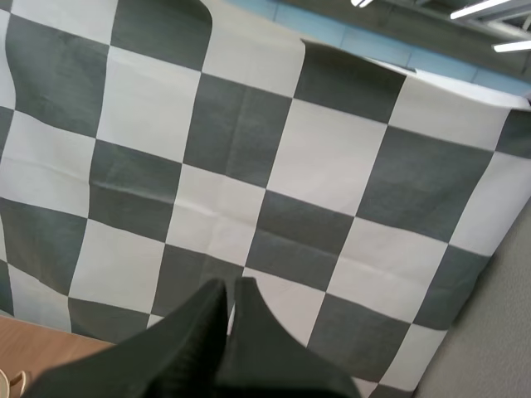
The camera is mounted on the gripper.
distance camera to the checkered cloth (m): 0.562
